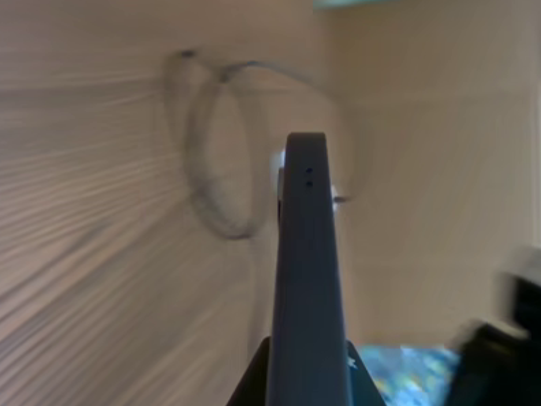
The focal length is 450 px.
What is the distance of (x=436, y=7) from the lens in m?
0.87

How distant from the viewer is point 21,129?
269mm

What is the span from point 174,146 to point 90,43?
0.11 metres

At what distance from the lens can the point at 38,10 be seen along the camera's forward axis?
0.938ft

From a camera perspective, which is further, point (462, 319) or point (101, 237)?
point (462, 319)

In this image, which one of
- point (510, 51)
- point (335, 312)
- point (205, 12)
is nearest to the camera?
point (335, 312)

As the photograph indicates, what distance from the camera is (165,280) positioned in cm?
38.4

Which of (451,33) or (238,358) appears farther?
(451,33)

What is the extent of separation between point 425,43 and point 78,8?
2.500ft

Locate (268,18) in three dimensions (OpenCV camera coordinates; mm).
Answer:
(-2, -267, 646)

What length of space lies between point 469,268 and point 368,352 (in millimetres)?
351

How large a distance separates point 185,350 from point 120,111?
21.0cm

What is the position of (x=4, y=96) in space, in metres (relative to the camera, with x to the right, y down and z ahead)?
(-0.147, -0.059, 0.261)

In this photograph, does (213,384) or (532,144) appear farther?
(532,144)

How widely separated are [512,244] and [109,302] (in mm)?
888

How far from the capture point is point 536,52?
0.82 m

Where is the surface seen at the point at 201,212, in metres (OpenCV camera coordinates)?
(-0.066, 0.009, 0.444)

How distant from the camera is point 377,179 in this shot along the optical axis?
1014 mm

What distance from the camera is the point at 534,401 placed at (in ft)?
0.71

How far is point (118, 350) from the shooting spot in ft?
1.07

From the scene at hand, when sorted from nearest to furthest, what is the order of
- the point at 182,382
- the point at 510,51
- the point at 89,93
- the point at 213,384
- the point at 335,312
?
1. the point at 335,312
2. the point at 89,93
3. the point at 182,382
4. the point at 213,384
5. the point at 510,51

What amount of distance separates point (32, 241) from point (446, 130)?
851 millimetres

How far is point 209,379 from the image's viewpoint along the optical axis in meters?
0.43
